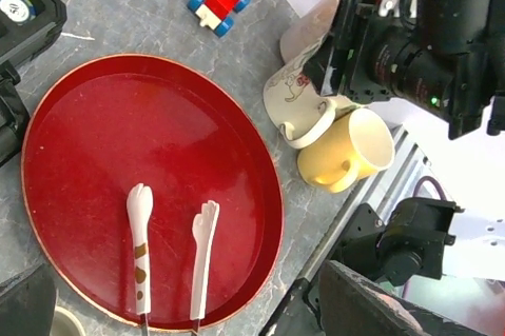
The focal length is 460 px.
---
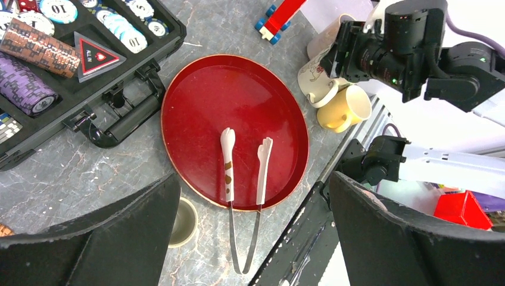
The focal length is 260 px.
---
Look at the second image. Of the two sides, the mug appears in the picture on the right.
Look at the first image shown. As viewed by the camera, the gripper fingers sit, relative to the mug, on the left.
